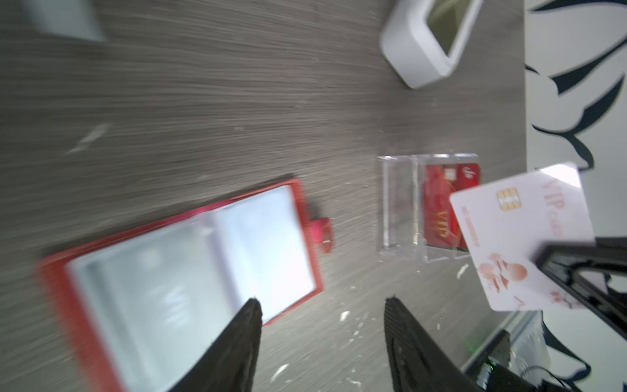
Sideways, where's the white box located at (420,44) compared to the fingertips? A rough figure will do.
Roughly 4 inches to the right.
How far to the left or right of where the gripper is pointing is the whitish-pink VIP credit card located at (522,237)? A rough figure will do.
It's 5 inches to the right.
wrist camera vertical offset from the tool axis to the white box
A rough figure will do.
Go 4 inches up.
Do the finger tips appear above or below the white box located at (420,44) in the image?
The finger tips appear below the white box located at (420,44) in the image.
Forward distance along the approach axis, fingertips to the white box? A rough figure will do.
7 inches along the approach axis.
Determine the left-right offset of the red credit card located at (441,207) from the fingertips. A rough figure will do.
Around 5 inches to the right.
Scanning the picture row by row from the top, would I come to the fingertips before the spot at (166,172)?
No.
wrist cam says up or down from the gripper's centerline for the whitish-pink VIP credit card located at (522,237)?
Up, in its own frame.
